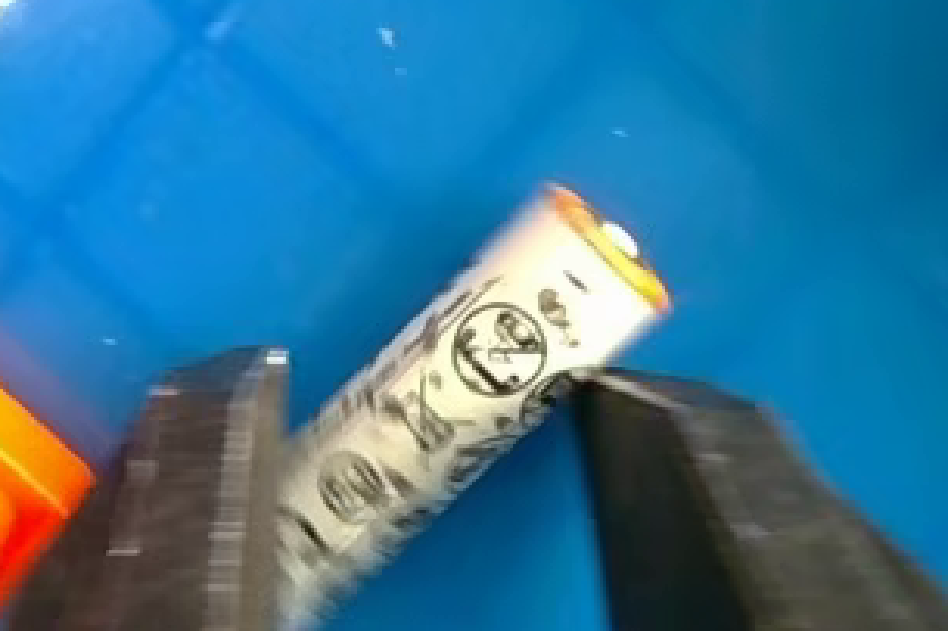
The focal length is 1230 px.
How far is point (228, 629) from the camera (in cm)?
7.1
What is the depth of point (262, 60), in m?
0.12
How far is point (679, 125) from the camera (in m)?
0.12
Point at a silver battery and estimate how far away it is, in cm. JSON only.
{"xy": [455, 396], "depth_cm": 11.3}
